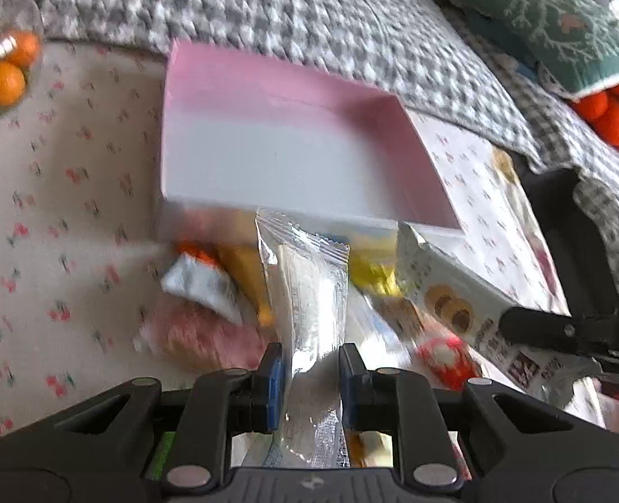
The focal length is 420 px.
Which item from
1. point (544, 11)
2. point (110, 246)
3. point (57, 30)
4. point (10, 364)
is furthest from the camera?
point (544, 11)

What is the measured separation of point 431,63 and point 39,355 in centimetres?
53.6

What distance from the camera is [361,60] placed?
17.43 inches

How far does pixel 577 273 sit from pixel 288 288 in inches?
27.99

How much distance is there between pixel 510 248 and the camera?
447 mm

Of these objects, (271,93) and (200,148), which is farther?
(271,93)

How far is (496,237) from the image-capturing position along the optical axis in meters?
0.45

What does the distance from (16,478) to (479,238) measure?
1.480 feet

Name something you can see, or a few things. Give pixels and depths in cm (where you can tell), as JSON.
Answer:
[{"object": "pink packet", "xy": [207, 334], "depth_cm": 22.7}, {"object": "clear packet", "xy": [311, 307]}]

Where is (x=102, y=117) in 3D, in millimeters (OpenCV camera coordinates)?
(-174, -114, 310)

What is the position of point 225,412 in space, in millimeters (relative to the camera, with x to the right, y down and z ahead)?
(-17, 33, 80)

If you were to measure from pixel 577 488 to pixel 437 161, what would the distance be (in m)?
0.47

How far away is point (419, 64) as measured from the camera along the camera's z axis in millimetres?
491

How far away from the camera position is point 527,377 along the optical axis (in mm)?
173

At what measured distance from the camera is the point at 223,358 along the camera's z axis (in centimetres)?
22.3

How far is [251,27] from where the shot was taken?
1.264 feet

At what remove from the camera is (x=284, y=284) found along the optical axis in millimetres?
152

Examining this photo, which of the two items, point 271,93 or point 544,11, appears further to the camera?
point 544,11
